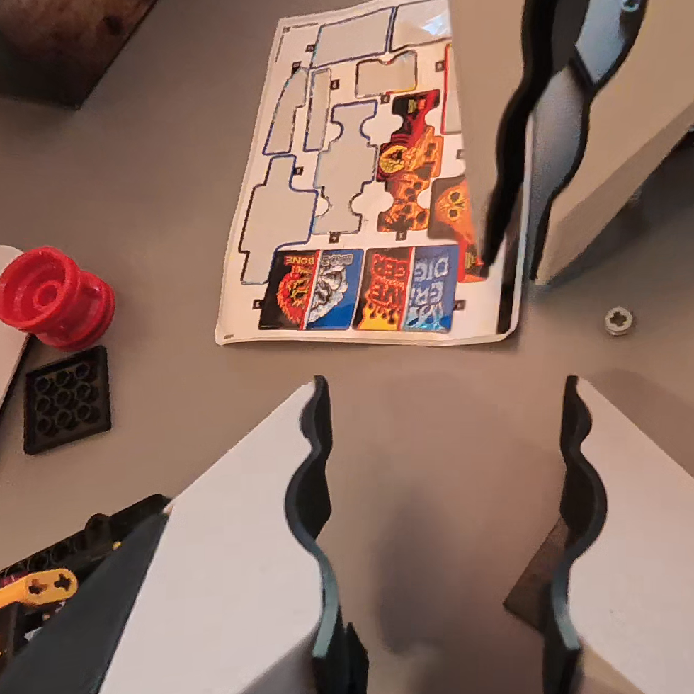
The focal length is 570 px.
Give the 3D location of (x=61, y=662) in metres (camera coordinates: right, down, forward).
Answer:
(-0.033, 0.038, 0.070)

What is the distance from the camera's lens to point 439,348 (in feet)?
0.587

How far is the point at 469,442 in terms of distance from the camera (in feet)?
0.532

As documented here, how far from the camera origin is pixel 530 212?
186 millimetres

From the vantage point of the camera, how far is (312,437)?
4.54 inches

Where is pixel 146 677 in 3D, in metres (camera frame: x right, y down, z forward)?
(-0.023, 0.039, 0.066)

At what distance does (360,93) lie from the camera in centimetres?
23.3

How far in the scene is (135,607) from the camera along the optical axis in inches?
3.01

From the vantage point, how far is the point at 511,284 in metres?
0.174

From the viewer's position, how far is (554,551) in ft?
0.451

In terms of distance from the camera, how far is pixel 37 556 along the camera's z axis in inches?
7.15

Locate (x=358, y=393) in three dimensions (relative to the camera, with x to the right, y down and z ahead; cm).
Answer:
(0.6, 1.6, 18.2)
